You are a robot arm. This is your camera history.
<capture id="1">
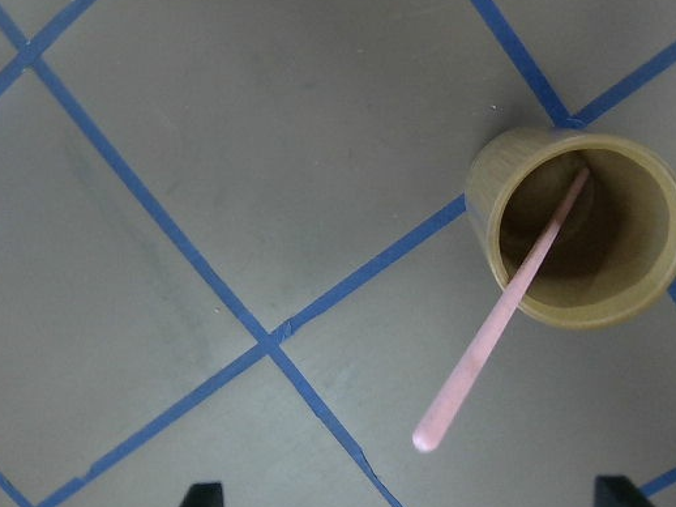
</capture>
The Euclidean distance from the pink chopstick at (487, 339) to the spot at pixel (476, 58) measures 20.4 cm.
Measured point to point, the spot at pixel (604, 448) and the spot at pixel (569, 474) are 3.1 cm apart.
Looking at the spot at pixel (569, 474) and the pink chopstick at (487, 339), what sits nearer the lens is the pink chopstick at (487, 339).
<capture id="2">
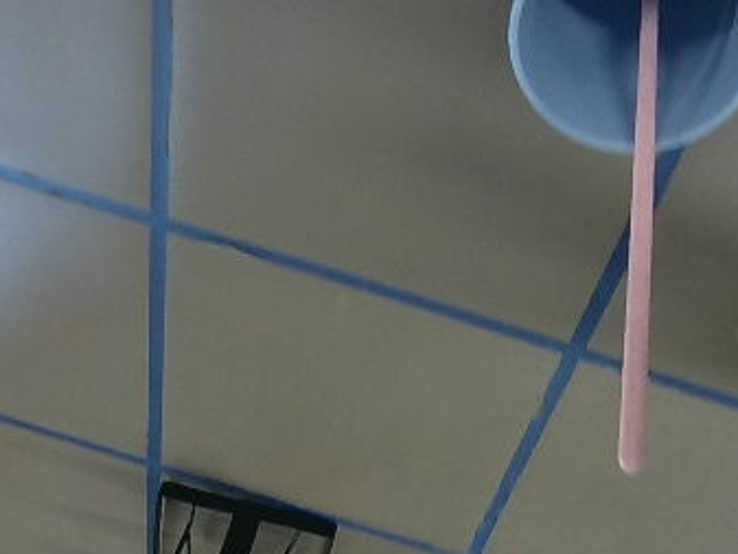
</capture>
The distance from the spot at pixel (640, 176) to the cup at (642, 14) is 5.9 cm.
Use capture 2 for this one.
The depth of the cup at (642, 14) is 34.4 cm.
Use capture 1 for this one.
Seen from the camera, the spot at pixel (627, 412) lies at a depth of 39.7 cm.
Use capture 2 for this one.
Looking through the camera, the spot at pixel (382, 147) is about 49.7 cm away.
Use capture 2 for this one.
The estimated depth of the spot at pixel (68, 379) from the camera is 69.2 cm.
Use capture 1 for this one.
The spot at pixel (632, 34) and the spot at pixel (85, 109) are 33.4 cm apart.
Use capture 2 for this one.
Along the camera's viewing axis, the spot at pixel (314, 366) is 62.2 cm out.
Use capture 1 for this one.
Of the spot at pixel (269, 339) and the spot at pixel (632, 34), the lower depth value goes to the spot at pixel (632, 34).
